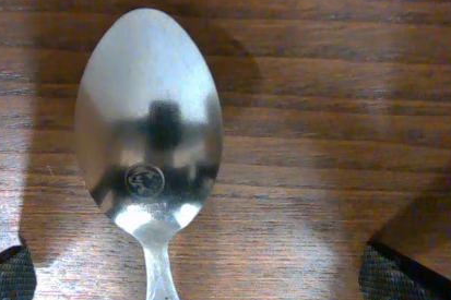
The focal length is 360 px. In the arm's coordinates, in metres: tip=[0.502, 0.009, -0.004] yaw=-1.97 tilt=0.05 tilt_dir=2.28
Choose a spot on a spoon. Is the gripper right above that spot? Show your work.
Spoon: pixel (149, 119)
Spot straight below the gripper: (196, 254)
Gap right in the image ≈ -0.008 m
Gap up in the image ≈ 0.048 m
Image right, in the arm's axes = (cos(yaw), sin(yaw)) = (cos(-1.97), sin(-1.97)) = (-0.389, -0.921)
Image up, in the arm's axes = (-sin(yaw), cos(yaw)) = (0.921, -0.389)
Move = gap right × image right + gap up × image up = -0.008 × (-0.389, -0.921) + 0.048 × (0.921, -0.389) = (0.047, -0.011) m
Goal = tip + move = (0.502, 0.009) + (0.047, -0.011) = (0.549, -0.002) m
Distance to move = √(0.047² + (-0.011)²) = 0.048 m
Lined up (within 0.02 m)? 0.048 ≥ 0.02, so no
